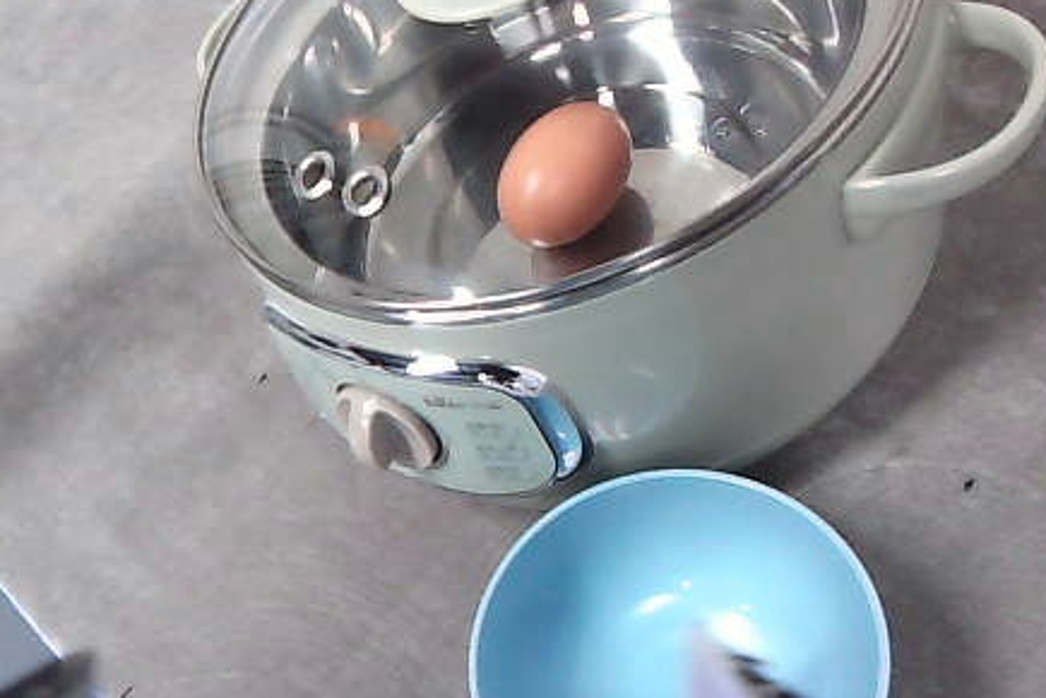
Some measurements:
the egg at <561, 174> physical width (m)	0.055
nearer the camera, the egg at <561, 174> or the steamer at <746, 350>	steamer
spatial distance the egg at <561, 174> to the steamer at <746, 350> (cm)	10.6
